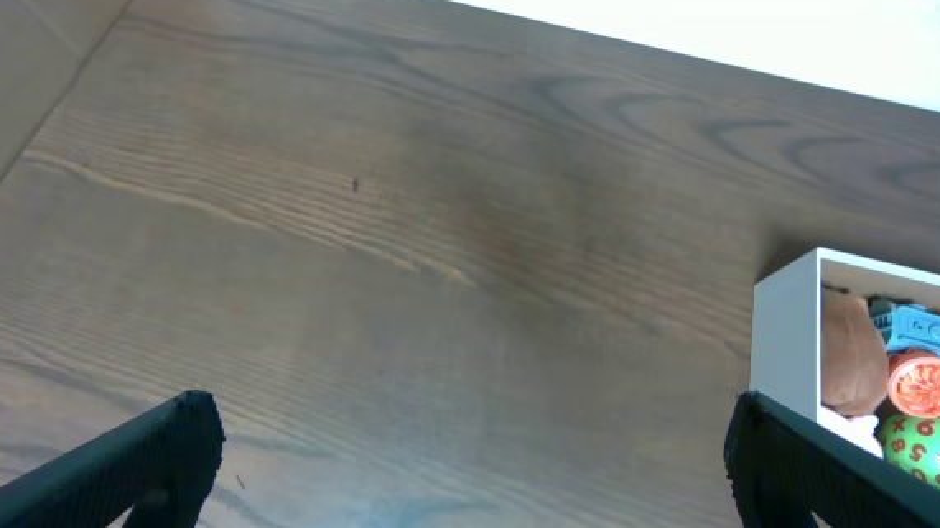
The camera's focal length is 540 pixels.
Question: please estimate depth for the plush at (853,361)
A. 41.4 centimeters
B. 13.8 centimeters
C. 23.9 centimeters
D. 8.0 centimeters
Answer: A. 41.4 centimeters

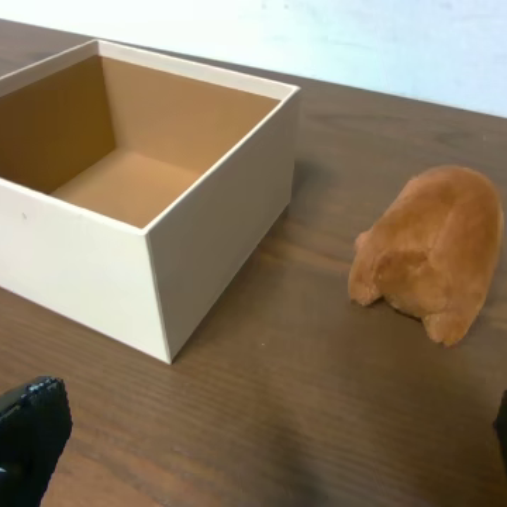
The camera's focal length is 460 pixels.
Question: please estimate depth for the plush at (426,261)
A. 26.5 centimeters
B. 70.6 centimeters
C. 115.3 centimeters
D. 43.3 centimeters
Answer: A. 26.5 centimeters

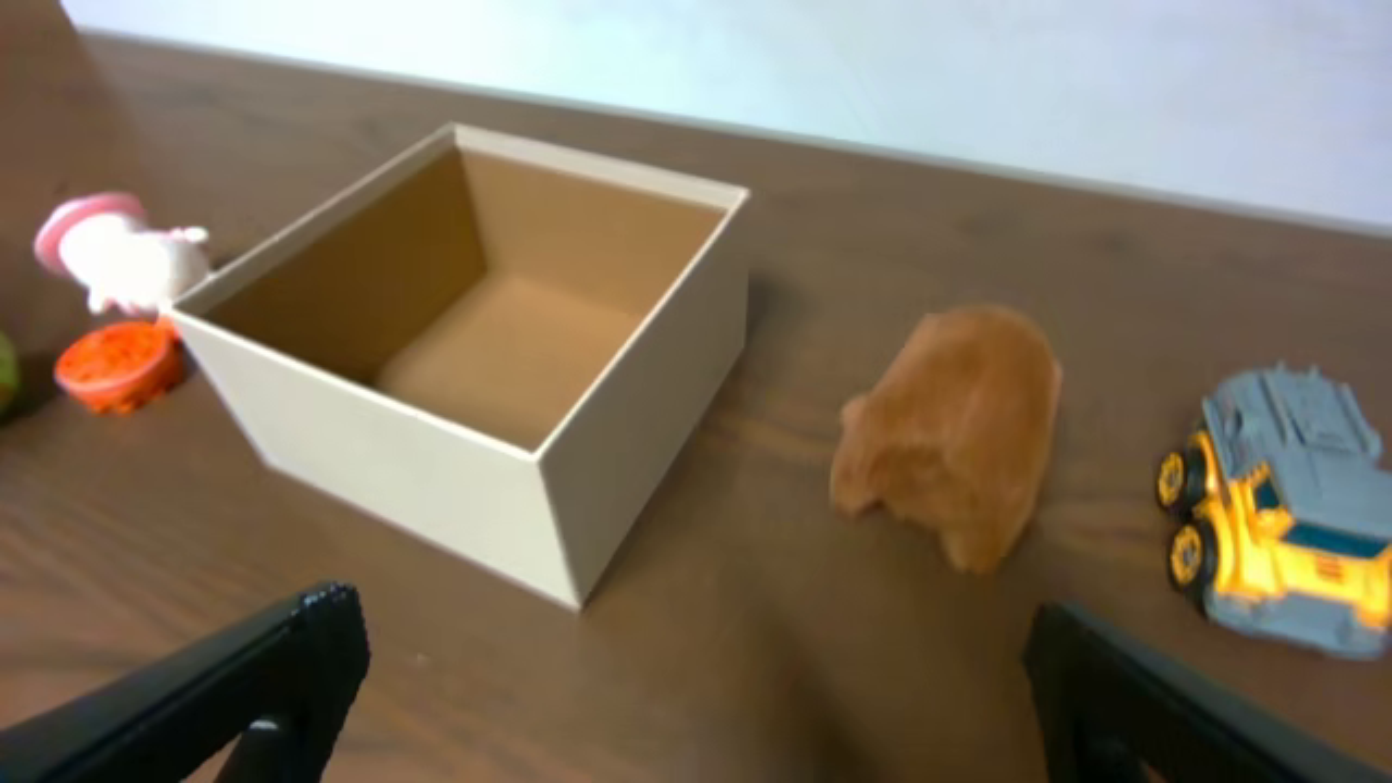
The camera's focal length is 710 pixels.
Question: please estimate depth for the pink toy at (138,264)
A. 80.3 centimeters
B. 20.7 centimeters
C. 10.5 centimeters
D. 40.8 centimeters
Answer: D. 40.8 centimeters

